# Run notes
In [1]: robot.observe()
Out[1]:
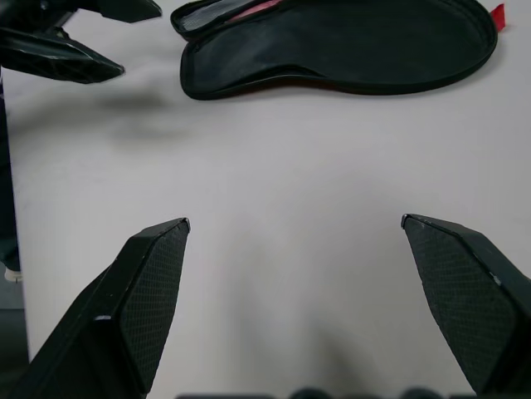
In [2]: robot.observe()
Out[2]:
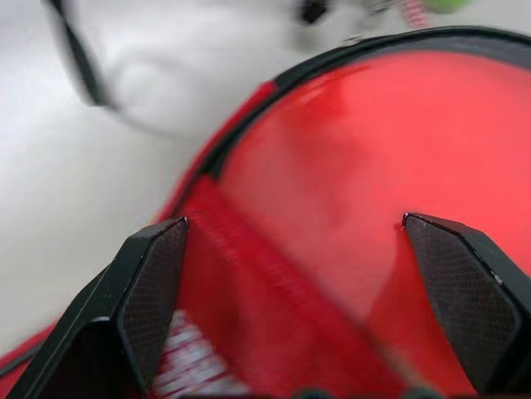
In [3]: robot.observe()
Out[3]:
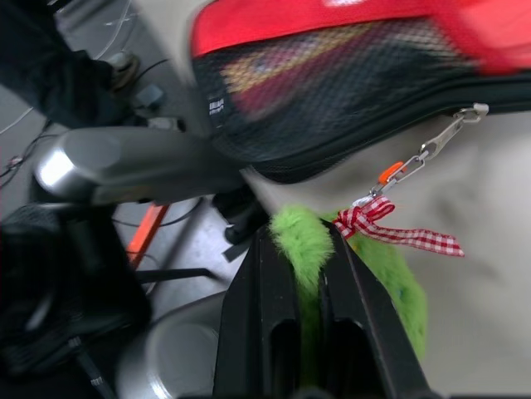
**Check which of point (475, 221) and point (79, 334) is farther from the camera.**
Point (79, 334).

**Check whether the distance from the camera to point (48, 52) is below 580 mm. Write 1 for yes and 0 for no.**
0

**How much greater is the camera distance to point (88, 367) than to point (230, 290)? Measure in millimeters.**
~199 mm.

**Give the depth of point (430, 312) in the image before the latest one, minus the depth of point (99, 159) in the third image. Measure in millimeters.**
-261 mm.

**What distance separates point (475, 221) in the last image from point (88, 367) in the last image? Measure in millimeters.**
~298 mm.

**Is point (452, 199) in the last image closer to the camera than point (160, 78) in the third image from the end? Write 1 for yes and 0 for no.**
1

